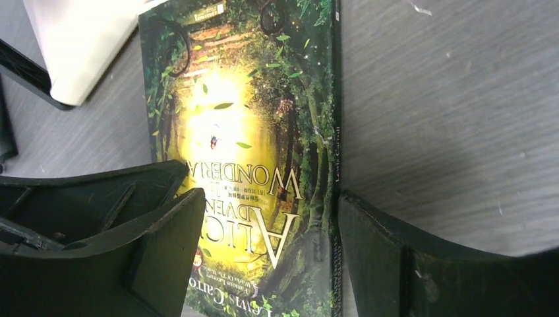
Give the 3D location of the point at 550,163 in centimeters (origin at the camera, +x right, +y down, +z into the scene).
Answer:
(9.7, 0.0, 10.0)

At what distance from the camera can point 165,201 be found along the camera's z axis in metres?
0.178

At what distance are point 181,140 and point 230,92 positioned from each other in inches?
2.06

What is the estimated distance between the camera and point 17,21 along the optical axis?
32.9 cm

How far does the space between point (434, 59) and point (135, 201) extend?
0.172m

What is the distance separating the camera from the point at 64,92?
258 millimetres

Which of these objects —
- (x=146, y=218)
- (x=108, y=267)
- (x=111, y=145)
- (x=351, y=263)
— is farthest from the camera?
(x=111, y=145)

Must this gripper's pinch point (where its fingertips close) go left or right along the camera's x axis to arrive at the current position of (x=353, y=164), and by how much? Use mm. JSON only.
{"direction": "right", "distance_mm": 40}

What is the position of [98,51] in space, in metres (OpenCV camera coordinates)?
(-0.144, -0.090, 0.230)

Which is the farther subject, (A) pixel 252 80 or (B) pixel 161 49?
(B) pixel 161 49

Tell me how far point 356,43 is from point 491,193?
0.084m

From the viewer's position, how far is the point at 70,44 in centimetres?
23.3

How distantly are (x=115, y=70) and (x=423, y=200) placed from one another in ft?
0.810

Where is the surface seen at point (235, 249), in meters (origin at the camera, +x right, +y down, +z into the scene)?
(-0.025, 0.053, 0.173)

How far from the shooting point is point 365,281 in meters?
0.108

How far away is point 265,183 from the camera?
0.511ft

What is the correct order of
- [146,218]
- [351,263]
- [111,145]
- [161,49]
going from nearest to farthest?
1. [146,218]
2. [351,263]
3. [161,49]
4. [111,145]

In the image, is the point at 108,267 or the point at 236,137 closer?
the point at 108,267

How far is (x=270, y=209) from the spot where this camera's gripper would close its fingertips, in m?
0.010

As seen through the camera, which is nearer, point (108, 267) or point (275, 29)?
point (108, 267)

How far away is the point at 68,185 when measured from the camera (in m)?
0.151

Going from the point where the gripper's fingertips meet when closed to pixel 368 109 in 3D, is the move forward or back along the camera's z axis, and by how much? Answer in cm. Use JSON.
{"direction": "back", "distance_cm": 1.8}

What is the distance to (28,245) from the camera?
0.449 feet

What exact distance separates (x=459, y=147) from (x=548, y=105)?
2.9cm

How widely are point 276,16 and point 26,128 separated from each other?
1.264ft

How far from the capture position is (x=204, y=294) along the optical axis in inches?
7.65

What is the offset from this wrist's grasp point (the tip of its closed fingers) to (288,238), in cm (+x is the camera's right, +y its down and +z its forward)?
(1.0, 2.3, 0.3)
